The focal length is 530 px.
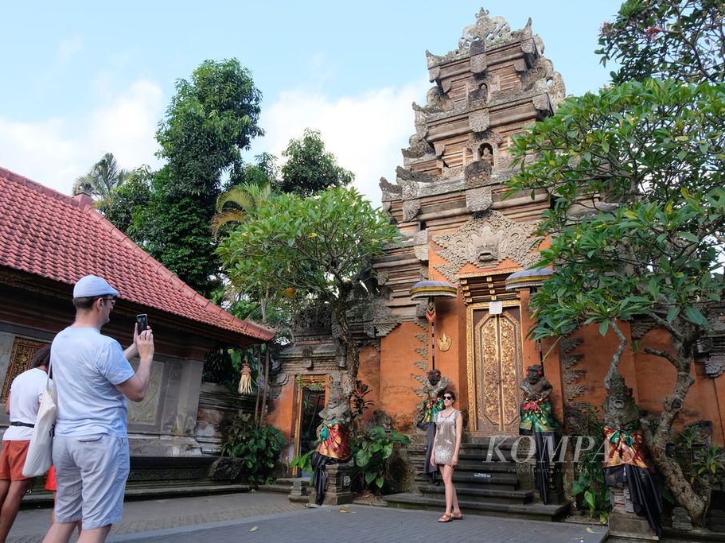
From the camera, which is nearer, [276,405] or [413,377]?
[413,377]

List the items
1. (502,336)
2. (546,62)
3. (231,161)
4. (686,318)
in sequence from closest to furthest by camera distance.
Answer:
(686,318) < (502,336) < (546,62) < (231,161)

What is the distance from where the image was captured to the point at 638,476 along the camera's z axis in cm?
644

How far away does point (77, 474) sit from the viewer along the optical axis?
8.65 feet

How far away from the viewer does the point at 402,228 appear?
11922mm

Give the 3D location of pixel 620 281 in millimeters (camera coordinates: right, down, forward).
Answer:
(3355, 124, 6900)

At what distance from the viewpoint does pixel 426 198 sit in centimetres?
1118

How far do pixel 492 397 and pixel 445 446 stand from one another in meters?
3.09

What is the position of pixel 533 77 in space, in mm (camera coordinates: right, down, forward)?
(3976, -4515, 12307)

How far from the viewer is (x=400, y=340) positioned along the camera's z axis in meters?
11.0

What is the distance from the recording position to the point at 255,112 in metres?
19.1

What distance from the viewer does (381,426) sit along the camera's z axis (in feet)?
32.3

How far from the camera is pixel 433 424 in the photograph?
834cm

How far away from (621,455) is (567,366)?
2.75m

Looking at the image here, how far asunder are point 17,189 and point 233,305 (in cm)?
749

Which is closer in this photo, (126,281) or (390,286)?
(126,281)

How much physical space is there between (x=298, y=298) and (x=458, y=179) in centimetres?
465

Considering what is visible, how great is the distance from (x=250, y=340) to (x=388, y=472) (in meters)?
3.82

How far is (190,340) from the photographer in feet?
35.0

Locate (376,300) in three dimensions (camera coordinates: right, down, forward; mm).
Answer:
(294, 643, 11542)

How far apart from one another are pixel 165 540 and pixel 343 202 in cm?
624

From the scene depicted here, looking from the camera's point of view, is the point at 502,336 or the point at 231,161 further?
the point at 231,161

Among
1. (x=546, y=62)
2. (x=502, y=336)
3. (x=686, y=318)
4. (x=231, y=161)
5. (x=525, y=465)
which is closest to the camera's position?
(x=686, y=318)
